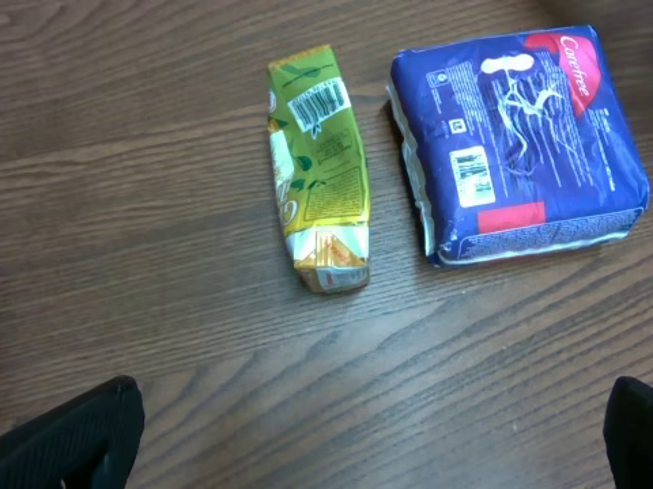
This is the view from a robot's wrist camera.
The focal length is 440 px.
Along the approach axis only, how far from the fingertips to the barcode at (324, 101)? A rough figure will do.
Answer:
about 18 cm
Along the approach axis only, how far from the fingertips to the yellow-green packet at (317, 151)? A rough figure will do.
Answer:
about 18 cm
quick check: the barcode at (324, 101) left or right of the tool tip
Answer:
left
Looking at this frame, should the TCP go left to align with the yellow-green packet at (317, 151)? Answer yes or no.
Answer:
yes
